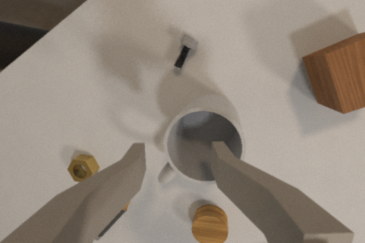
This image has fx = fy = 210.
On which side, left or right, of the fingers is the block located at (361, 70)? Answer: Right.
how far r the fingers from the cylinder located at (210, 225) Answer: 14.8 centimetres.
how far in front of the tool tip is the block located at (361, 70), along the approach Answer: 2.1 centimetres.
